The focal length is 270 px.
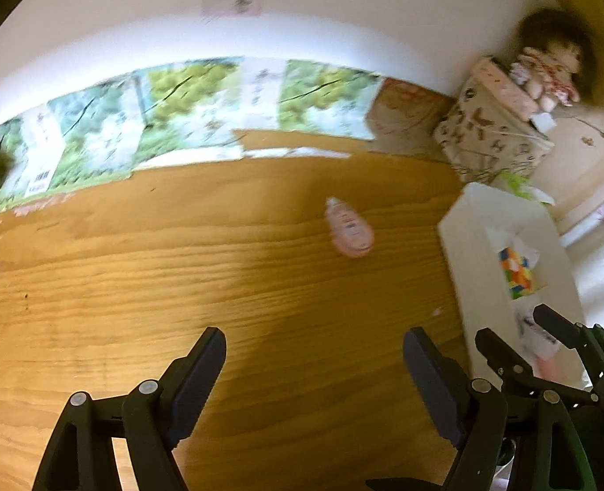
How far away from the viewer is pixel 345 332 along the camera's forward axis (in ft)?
0.843

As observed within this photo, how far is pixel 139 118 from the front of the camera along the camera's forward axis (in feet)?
1.061

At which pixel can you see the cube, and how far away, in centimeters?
(517, 273), 27.7 centimeters

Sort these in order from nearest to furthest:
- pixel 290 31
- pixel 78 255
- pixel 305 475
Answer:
pixel 305 475
pixel 78 255
pixel 290 31

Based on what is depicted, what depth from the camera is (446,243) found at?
326 millimetres

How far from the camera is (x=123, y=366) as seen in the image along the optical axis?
0.194 meters

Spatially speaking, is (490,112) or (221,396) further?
(490,112)

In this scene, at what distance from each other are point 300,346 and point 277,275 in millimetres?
74

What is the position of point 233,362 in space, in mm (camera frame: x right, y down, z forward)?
(-62, 105, 222)

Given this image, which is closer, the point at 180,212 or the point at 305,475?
the point at 305,475

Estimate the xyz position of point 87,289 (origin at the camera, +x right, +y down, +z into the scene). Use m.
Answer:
(-0.227, 0.043, 0.217)

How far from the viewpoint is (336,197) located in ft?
1.110

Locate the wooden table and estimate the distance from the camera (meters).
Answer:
[178, 273], 0.251 meters

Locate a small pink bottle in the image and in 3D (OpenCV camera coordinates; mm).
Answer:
(349, 228), at (52, -19, 296)

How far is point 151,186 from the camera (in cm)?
29.1

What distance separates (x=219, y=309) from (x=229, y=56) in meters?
0.315

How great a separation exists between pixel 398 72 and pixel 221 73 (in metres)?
0.269

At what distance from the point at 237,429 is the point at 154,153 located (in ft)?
1.127

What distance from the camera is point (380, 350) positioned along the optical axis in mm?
254

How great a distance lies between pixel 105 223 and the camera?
0.840 feet
